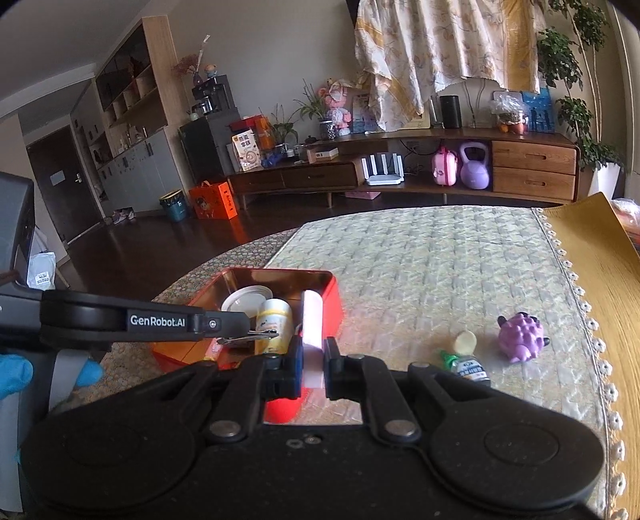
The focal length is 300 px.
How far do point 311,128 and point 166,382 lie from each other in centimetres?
229.6

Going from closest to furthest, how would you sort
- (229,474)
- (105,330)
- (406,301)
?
(229,474), (105,330), (406,301)

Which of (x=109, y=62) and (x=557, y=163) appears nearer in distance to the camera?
(x=557, y=163)

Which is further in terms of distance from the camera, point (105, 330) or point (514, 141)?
point (514, 141)

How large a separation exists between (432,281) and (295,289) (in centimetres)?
19.5

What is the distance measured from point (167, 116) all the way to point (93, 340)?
10.199ft

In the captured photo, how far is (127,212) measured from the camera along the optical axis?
12.377 ft

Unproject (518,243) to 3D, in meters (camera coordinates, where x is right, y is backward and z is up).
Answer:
(0.348, -0.420, 0.051)

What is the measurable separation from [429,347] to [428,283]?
0.393 feet

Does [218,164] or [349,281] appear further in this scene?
[218,164]

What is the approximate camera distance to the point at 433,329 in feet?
1.071

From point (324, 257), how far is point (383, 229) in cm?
13.6

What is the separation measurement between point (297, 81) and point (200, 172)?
1.228 metres

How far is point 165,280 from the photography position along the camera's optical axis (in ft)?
5.876

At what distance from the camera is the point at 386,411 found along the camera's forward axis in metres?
0.063

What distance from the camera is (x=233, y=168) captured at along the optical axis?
2.357 metres

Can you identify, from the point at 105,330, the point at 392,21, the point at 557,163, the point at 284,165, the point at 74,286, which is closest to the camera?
the point at 105,330

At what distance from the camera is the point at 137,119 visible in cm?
286.0

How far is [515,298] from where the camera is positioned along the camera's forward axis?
32.6 centimetres

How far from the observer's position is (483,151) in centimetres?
133.4

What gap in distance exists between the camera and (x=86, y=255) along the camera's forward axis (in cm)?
296.3

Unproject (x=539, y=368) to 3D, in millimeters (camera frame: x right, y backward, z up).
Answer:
(235, -233, -99)

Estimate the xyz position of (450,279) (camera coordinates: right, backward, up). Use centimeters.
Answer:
(19.4, -39.4, -0.9)
